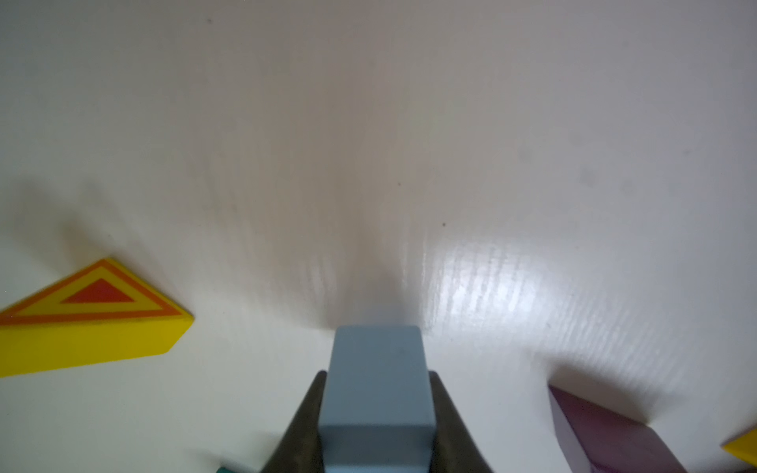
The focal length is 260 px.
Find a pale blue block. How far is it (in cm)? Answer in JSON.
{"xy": [377, 421], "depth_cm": 6.6}
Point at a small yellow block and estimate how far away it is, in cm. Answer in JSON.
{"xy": [98, 317], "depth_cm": 8.8}
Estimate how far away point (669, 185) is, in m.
0.08
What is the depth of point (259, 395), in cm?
13.1
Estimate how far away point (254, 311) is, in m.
0.11
